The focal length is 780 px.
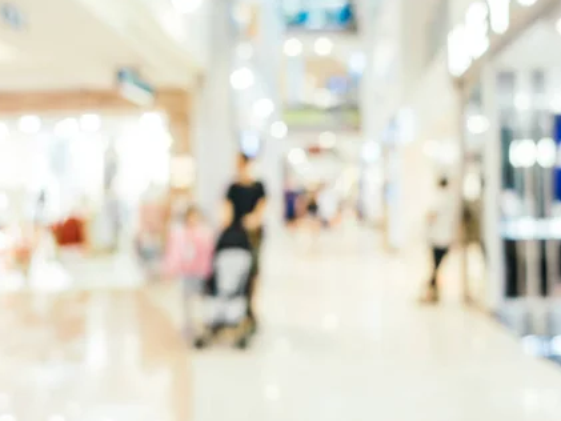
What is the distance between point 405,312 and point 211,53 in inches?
224

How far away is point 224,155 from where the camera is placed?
1191 cm

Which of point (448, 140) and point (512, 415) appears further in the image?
point (448, 140)

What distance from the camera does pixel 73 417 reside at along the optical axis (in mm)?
4297

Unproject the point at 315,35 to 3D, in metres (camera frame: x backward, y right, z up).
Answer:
(-33.88, 1.51, 7.61)

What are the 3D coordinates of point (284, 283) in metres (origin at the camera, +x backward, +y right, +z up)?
(-10.71, 0.06, -0.99)

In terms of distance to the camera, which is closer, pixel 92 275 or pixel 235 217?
pixel 235 217

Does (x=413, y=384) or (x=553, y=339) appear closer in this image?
(x=413, y=384)

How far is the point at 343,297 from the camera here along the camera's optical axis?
9.00 m

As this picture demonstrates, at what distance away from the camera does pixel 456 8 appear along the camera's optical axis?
8234 mm

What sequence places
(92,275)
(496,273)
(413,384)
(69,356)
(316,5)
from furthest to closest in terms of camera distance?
1. (316,5)
2. (92,275)
3. (496,273)
4. (69,356)
5. (413,384)

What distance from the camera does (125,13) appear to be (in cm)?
758

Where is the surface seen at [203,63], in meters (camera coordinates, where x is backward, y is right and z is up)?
(-11.24, -1.11, 2.11)

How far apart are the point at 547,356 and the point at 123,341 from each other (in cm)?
331

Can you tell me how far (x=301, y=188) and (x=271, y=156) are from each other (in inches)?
587

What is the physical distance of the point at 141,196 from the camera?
42.2ft

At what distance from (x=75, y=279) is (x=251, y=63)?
6981 mm

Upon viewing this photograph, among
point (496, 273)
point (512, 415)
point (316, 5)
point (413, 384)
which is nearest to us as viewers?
point (512, 415)

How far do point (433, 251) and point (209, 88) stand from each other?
5041 mm

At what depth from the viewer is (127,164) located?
14765 mm

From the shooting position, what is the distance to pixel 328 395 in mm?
4610

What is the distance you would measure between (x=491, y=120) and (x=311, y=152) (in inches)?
1360

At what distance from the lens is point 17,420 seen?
14.0ft
